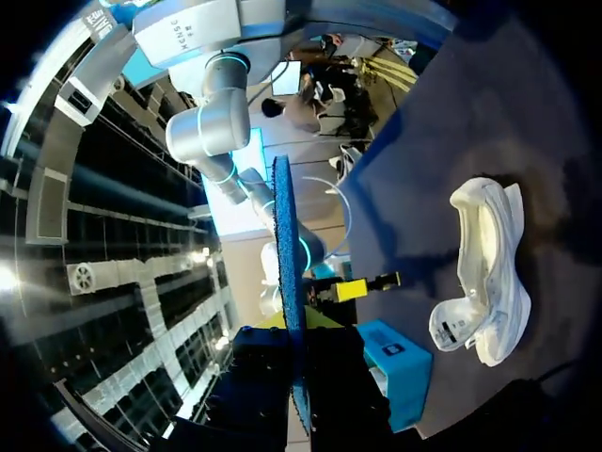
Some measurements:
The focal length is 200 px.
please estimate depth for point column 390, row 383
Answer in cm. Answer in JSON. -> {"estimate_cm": 33.5}
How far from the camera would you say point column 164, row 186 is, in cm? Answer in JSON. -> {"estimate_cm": 478.6}
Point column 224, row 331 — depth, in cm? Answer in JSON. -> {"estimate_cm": 662.7}
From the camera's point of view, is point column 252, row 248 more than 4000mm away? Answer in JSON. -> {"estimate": false}
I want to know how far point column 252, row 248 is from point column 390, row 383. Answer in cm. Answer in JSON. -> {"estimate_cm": 218.2}
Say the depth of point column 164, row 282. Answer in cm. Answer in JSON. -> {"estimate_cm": 420.4}
